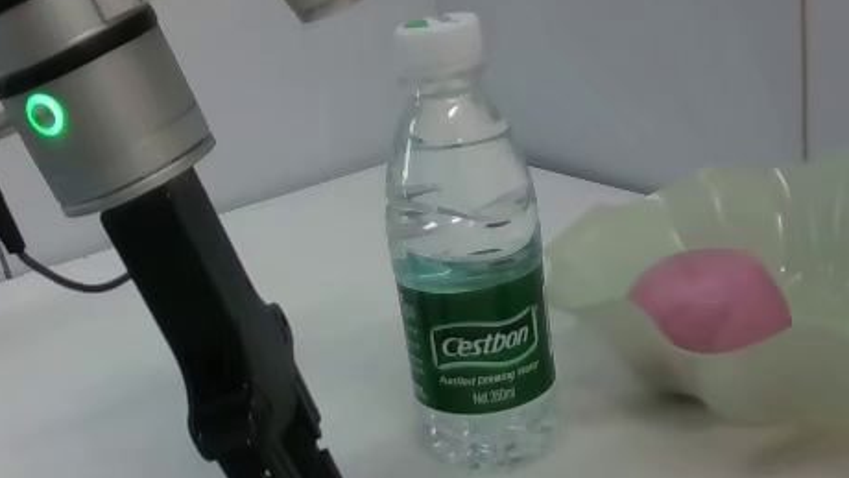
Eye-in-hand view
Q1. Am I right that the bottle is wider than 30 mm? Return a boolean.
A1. true

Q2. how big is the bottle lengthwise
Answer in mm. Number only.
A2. 179

